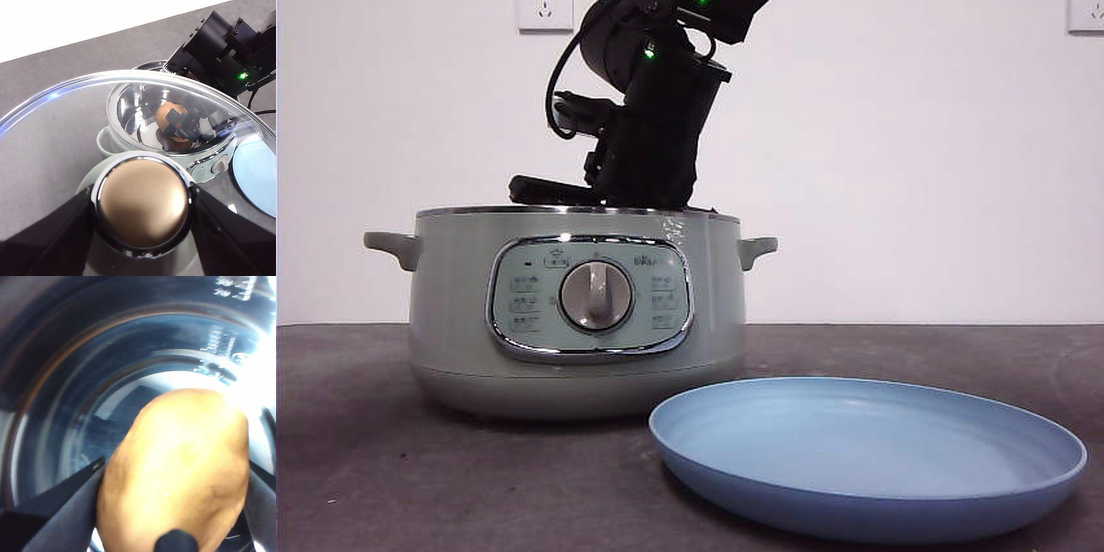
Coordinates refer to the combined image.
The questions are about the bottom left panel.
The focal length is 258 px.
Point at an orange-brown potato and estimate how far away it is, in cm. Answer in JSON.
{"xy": [179, 466], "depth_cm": 8.6}
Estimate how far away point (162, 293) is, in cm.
12.0
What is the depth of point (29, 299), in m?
0.10
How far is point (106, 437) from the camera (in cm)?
15.5
